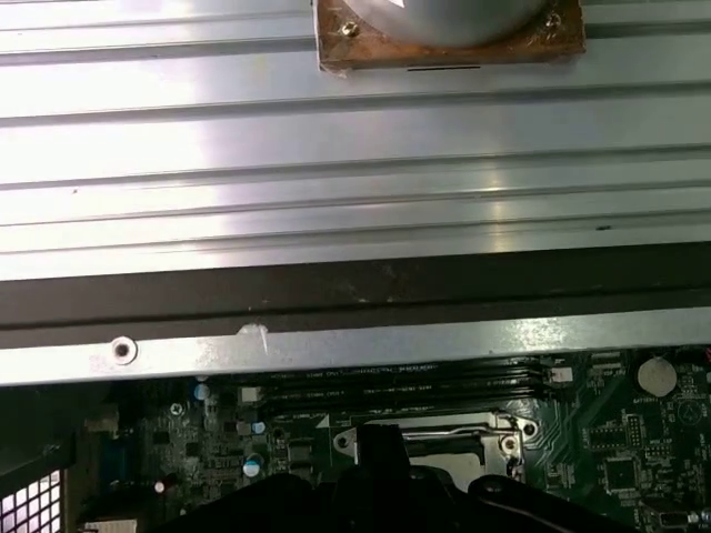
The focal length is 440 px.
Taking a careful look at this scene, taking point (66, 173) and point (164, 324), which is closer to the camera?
point (164, 324)

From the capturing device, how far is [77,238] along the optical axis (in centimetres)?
24.9

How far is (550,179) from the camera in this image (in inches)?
10.34

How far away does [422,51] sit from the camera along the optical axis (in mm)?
255

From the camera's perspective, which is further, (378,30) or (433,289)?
(378,30)

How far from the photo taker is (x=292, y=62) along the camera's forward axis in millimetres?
261

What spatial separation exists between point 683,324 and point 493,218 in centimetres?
18.7

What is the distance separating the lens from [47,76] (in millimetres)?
257

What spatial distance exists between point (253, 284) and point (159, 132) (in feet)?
0.723

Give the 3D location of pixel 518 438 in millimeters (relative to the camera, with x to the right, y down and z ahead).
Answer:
(82, 83, 217)

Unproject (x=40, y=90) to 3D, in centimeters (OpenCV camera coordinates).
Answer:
(-18.4, -10.6, 25.6)

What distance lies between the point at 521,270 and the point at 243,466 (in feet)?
0.623

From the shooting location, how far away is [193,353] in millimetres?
76

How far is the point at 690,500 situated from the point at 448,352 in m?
0.233

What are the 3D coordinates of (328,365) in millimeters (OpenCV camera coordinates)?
(-4, 16, 76)

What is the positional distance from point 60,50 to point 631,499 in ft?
1.313

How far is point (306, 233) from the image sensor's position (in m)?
0.256

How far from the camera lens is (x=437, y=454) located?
214 mm

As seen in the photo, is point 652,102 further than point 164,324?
Yes

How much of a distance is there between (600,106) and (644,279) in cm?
23.5

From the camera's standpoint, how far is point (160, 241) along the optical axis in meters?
0.253
